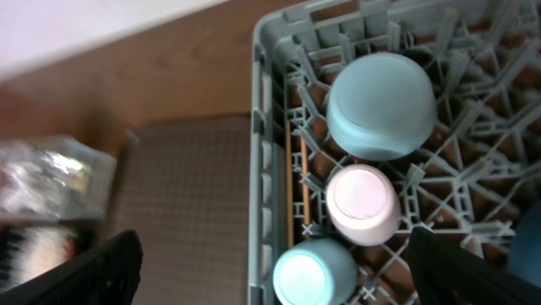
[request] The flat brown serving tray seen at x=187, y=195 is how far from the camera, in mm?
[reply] 444 millimetres
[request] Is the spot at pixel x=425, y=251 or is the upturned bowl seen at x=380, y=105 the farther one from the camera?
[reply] The upturned bowl seen at x=380, y=105
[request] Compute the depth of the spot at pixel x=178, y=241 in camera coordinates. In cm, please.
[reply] 42.6 centimetres
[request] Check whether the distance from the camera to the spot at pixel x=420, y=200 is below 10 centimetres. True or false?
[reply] False
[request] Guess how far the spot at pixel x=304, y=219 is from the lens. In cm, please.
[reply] 35.1 centimetres
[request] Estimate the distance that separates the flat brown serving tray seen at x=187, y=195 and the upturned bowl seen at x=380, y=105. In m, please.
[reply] 0.320 metres
